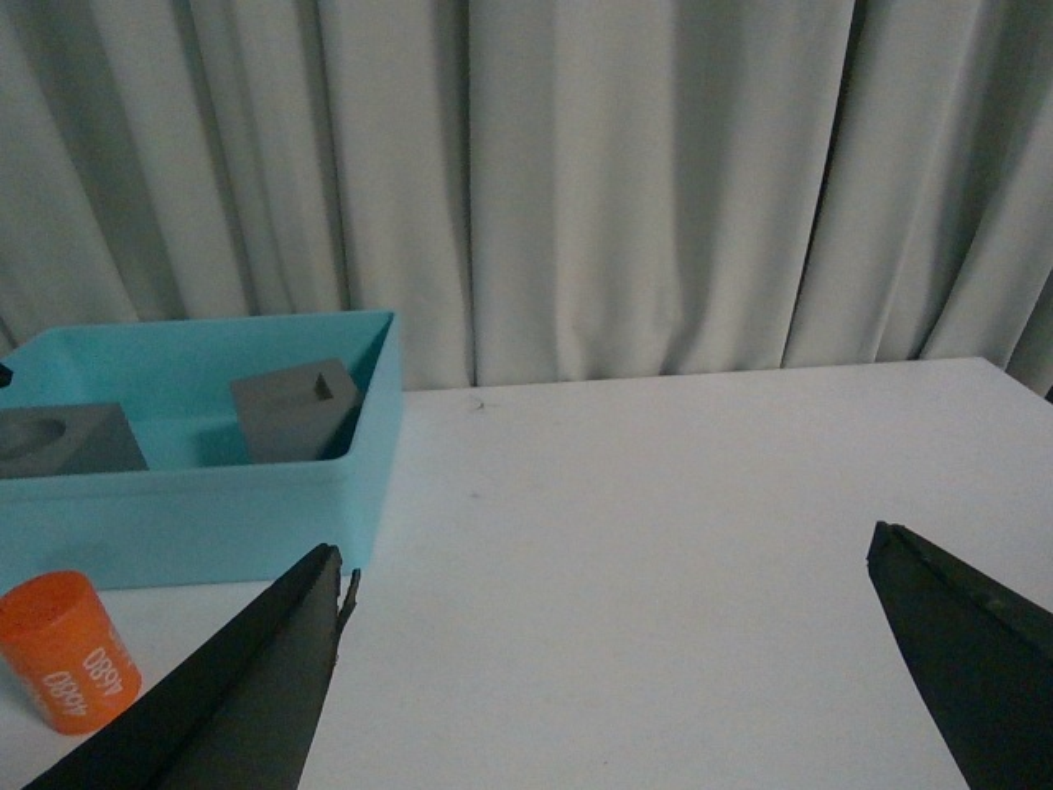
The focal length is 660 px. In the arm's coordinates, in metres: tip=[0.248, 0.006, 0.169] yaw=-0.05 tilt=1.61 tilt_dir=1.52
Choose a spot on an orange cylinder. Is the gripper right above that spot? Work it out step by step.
Orange cylinder: pixel (60, 642)
Spot straight below the gripper: below the image
Offset right in the image ≈ -0.251 m
Offset up in the image ≈ 0.156 m
Image right, in the arm's axes = (cos(yaw), sin(yaw)) = (cos(-0.05), sin(-0.05)) = (0.999, -0.050)
Image up, in the arm's axes = (-sin(yaw), cos(yaw)) = (0.050, 0.999)
Move = offset right × image right + offset up × image up = -0.251 × (0.999, -0.050) + 0.156 × (0.050, 0.999) = (-0.243, 0.168) m
Target = tip + move = (0.248, 0.006) + (-0.243, 0.168) = (0.005, 0.174) m
Length of the move = √((-0.243)² + 0.168²) = 0.295 m
Lined up (within 0.02 m)? 0.295 ≥ 0.02, so no
